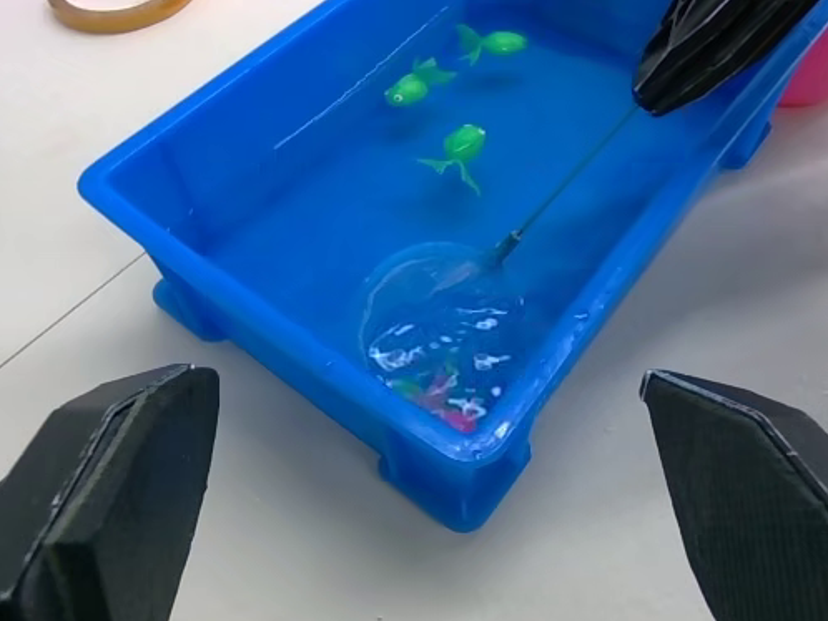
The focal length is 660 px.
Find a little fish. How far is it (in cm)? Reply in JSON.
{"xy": [409, 90], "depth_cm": 32.6}
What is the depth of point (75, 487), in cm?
6.1
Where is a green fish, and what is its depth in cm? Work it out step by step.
Location: (502, 42)
Endpoints: (461, 43), (517, 52)
Apparent span = √((517 - 461)² + (52 - 43)²) = 57 px
Actual span ≈ 3.0 cm
Depth = focal length · actual span / apparent span = 660 · 3.0 / 57 = 34.7 cm
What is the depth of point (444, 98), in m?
0.327
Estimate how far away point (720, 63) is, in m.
0.215
